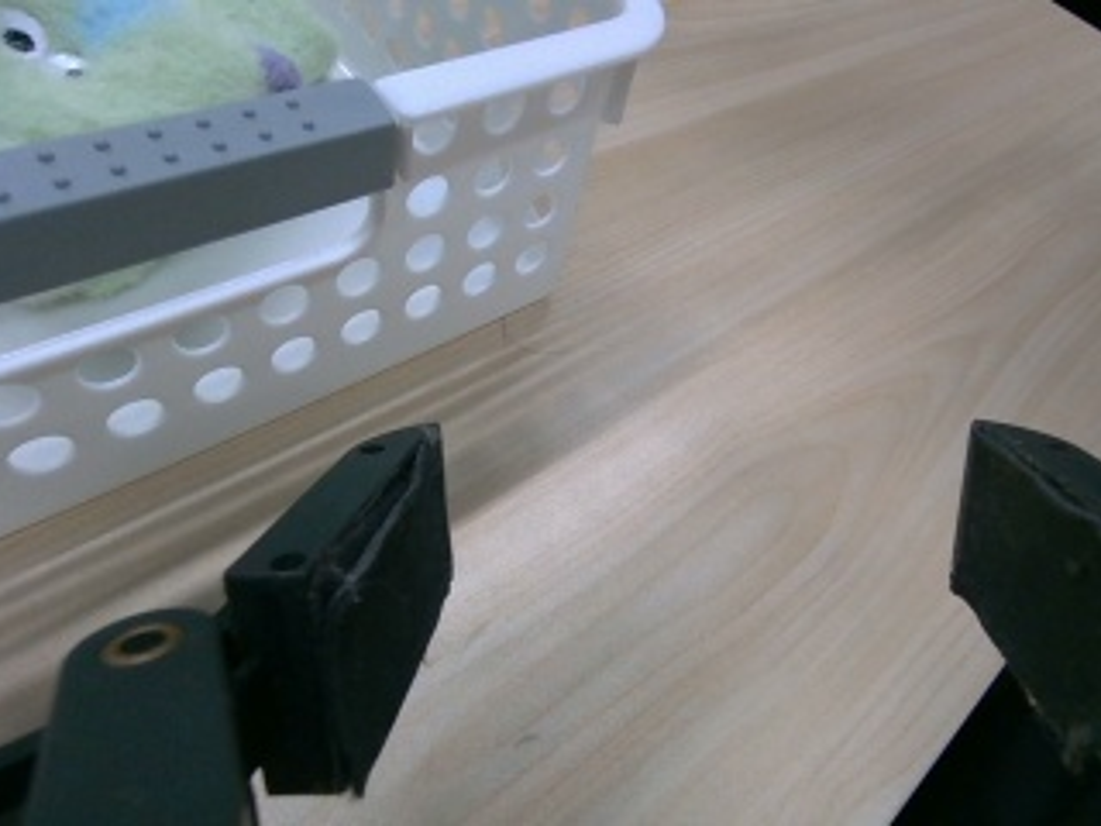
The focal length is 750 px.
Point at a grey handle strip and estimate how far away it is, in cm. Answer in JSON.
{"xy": [46, 215], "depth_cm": 8.6}
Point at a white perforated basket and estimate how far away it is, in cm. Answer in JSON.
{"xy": [77, 394], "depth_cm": 12.4}
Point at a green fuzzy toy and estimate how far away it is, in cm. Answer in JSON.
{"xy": [43, 70], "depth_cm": 15.0}
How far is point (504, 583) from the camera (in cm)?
15.9
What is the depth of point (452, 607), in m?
0.153
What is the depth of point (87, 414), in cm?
12.9
